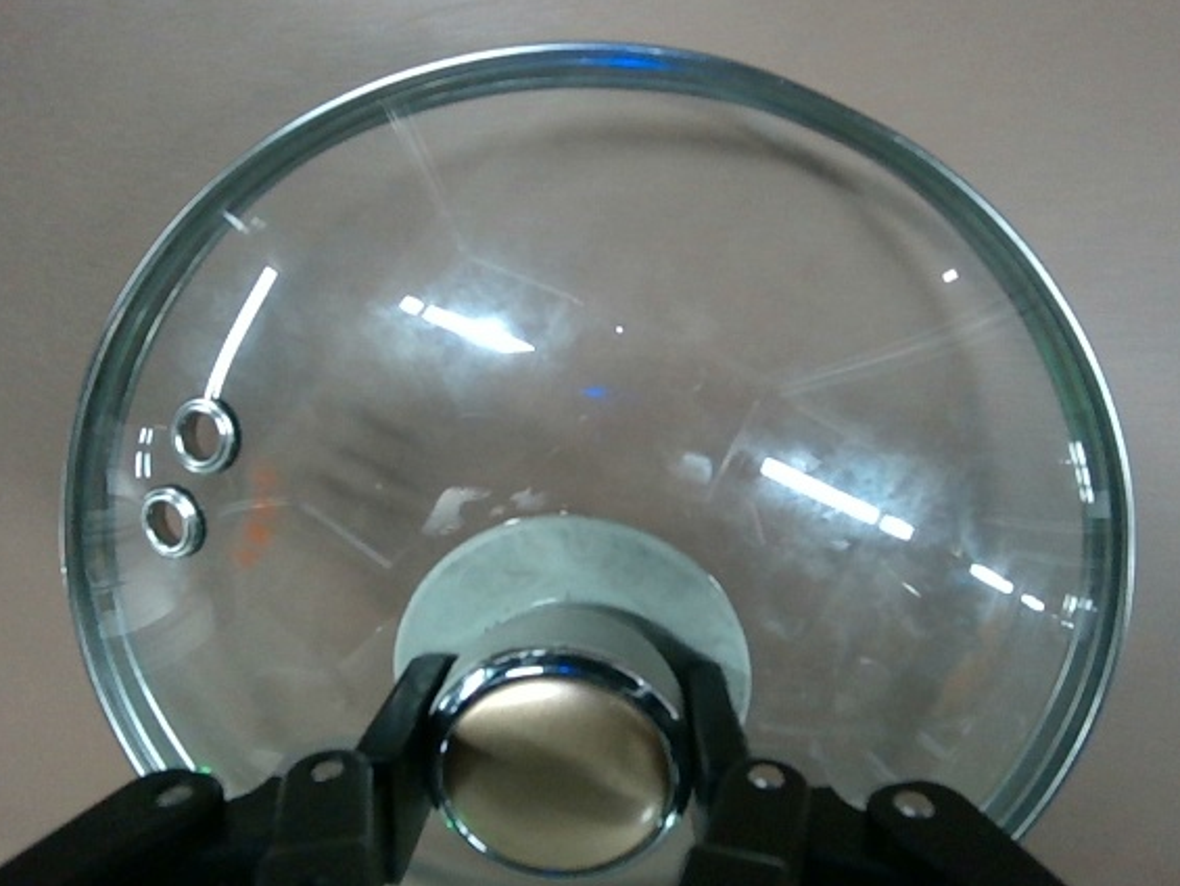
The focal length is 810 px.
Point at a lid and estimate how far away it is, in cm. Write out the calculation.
Location: (644, 291)
Opposite edges: (81, 400), (1122, 453)
Size in pixels = √((1122 - 81)² + (453 - 400)²) = 1042 px
Real size ≈ 22.4 cm
Depth = focal length × real size / size in pixels = 810 × 22.4 / 1042 = 17.4 cm
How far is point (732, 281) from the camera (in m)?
0.180
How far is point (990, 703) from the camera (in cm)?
19.9
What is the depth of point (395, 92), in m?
0.166
